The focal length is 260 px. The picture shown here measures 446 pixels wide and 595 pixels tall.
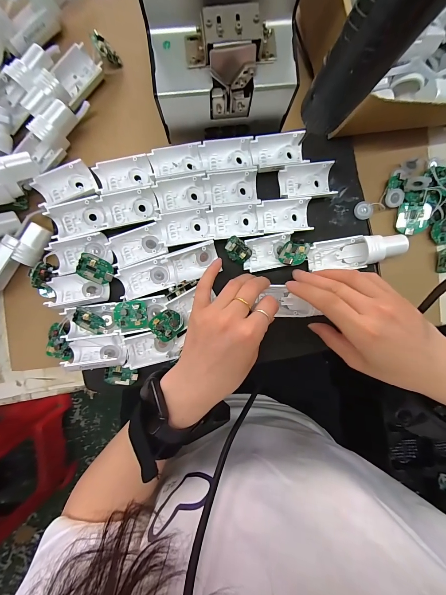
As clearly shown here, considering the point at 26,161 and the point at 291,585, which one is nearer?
the point at 291,585

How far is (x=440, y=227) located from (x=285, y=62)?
0.242 m

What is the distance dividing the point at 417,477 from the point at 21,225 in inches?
30.64

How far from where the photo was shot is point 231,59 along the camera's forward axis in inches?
8.14

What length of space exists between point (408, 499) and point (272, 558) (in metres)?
0.158

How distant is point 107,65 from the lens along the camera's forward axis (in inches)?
11.24

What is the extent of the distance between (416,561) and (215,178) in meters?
0.355

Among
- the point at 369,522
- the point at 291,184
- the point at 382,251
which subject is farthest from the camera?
the point at 291,184

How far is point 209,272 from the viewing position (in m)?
0.243

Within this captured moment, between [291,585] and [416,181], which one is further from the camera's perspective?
[416,181]

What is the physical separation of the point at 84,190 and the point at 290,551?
0.363 m

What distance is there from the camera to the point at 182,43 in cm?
21.6

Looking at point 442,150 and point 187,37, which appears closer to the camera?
point 187,37

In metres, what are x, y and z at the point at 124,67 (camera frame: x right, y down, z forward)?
(-0.114, -0.266, 0.297)

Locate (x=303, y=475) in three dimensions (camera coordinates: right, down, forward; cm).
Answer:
(7.5, 16.6, 23.9)

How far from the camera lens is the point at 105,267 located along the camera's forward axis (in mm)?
264

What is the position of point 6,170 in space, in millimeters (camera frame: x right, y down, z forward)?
(-207, -121, 245)

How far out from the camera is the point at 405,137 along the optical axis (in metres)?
0.302

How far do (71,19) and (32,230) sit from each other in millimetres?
248

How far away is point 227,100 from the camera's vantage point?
0.763 ft

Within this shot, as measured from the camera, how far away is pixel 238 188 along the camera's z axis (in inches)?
10.96

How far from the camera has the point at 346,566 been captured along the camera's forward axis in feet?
0.583

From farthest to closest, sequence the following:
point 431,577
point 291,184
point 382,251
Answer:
point 291,184, point 382,251, point 431,577
